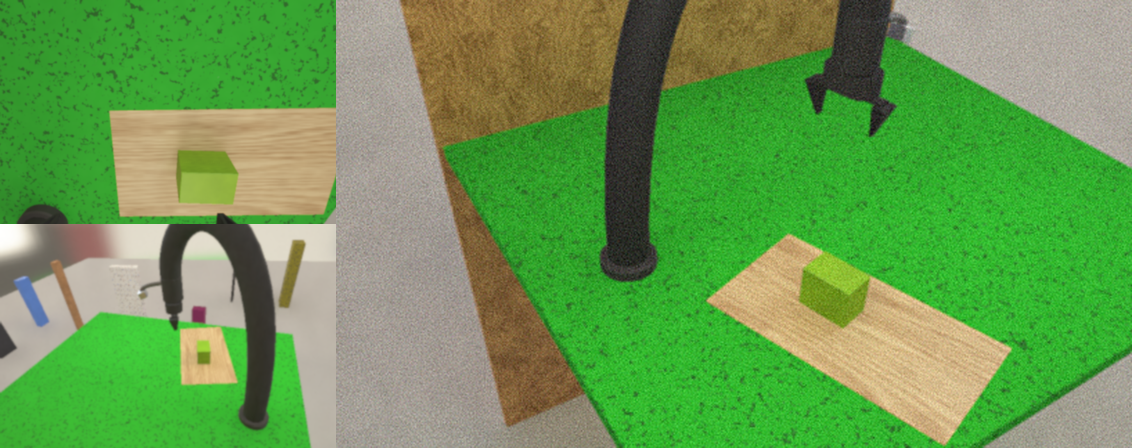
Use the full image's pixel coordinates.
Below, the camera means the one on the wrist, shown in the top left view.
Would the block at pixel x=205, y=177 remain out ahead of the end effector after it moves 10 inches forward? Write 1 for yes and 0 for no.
0
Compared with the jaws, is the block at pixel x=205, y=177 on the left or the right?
Right.
